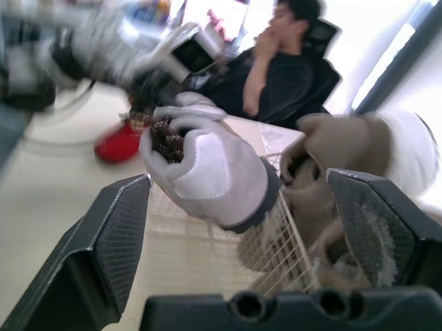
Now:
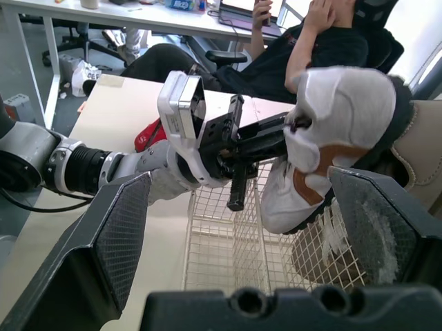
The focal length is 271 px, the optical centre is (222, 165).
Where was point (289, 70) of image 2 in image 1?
[243, 88]
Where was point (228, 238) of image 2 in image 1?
[181, 238]
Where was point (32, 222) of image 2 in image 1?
out of view
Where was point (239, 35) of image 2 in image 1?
hidden
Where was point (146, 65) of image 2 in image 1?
hidden
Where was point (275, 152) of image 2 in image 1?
moved
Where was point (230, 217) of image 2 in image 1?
[184, 218]
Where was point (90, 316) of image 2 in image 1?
on the gripper
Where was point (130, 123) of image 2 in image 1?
[89, 127]
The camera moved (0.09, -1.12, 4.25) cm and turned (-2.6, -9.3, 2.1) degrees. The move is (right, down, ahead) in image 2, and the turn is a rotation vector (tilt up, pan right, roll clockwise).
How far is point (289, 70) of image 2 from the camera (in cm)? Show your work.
In image 1: (243, 88)
Lens distortion: small
Without the rotation = (243, 88) rotated by (2.6, 9.3, -2.1) degrees = (286, 71)
Disparity in x = 286 − 289 = -3 px, too small to triangulate
Depth ≈ 92.7 cm
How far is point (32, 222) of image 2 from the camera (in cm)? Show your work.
In image 1: out of view, so can't triangulate
Depth ≈ 34.7 cm
